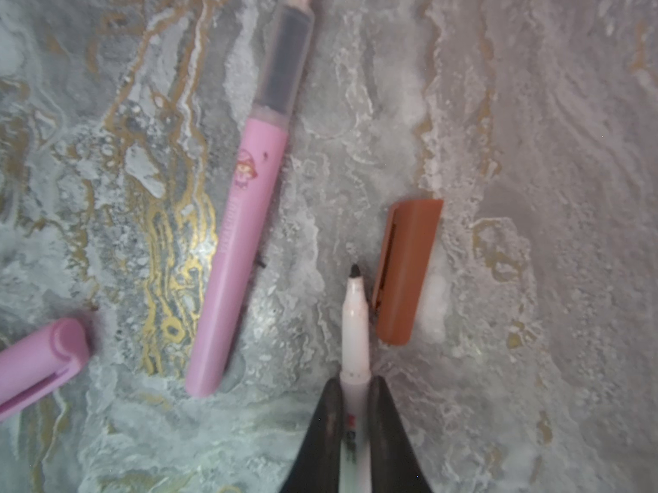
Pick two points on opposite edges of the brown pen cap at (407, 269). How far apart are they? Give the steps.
Real size ≈ 1.4 cm
Opposite edges: (379, 263), (425, 274)
Size in pixels = √((425 − 379)² + (274 − 263)²) = 47 px
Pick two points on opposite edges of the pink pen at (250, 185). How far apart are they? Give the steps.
Real size ≈ 1.2 cm
Opposite edges: (232, 181), (274, 192)
Size in pixels = √((274 − 232)² + (192 − 181)²) = 43 px
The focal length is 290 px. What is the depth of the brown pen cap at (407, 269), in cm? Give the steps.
Depth = focal length × real size ÷ size in pixels = 290 × 1.4 ÷ 47 = 8.6 cm
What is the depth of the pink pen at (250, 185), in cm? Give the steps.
Depth = focal length × real size ÷ size in pixels = 290 × 1.2 ÷ 43 = 8.1 cm
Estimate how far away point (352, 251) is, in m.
0.094
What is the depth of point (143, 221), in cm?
9.1
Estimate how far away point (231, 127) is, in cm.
8.9
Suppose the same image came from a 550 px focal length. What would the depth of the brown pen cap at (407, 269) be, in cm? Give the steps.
Depth = focal length × real size ÷ size in pixels = 550 × 1.4 ÷ 47 = 16.4 cm
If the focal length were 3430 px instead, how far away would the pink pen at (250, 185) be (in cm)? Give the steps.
Depth = focal length × real size ÷ size in pixels = 3430 × 1.2 ÷ 43 = 95.7 cm
